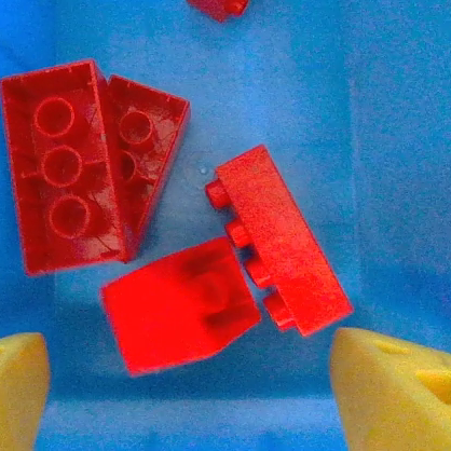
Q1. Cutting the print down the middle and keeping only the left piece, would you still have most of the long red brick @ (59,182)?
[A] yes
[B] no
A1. [A] yes

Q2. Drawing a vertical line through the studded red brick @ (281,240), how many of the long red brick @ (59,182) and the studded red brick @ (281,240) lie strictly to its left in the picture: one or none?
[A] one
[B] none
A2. [A] one

